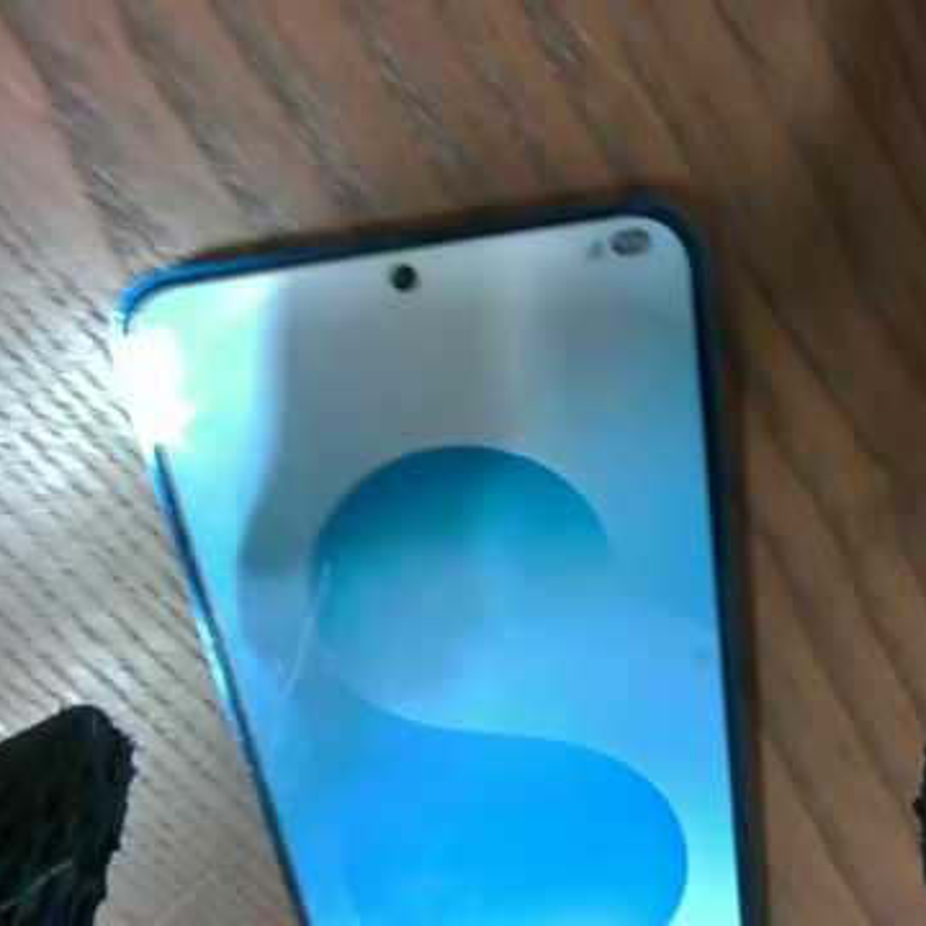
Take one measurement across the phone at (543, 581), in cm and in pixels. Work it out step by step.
Physical size ≈ 7.8 cm
Endpoints: (201, 626), (732, 557)
Size in the image = √((732 − 201)² + (626 − 557)²) = 535 px
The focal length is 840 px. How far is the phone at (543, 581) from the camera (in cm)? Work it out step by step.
Distance from the camera = focal length × physical size ÷ size in the image = 840 × 7.8 ÷ 535 = 12.2 cm
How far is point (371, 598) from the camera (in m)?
0.12
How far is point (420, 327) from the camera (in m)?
0.11
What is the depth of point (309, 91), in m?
0.10
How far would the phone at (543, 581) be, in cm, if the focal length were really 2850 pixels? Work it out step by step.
Distance from the camera = focal length × physical size ÷ size in the image = 2850 × 7.8 ÷ 535 = 41.6 cm
